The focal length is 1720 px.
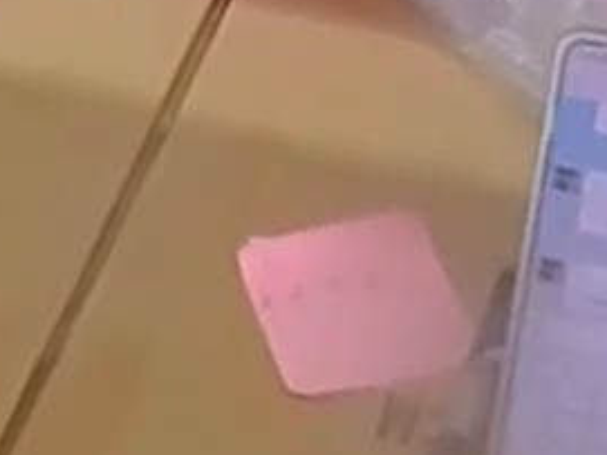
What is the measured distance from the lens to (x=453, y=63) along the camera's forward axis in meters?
0.752

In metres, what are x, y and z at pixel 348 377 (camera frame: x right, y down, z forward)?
(0.016, 0.056, 0.645)

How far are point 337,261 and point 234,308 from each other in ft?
0.153

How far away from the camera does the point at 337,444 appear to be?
0.630m

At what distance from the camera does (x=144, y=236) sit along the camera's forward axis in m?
0.689

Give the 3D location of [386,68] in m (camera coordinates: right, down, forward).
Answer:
(0.035, -0.069, 0.754)

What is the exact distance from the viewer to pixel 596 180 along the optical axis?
0.568 m

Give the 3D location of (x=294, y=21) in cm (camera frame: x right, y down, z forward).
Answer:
(-0.4, -9.2, 77.2)

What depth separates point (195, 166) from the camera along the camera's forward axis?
2.345 ft

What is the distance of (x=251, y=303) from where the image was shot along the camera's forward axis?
667 mm

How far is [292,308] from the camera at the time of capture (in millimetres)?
667

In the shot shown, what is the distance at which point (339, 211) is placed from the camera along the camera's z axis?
70.1 centimetres

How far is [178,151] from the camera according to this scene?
721mm

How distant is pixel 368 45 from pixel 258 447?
21.2cm
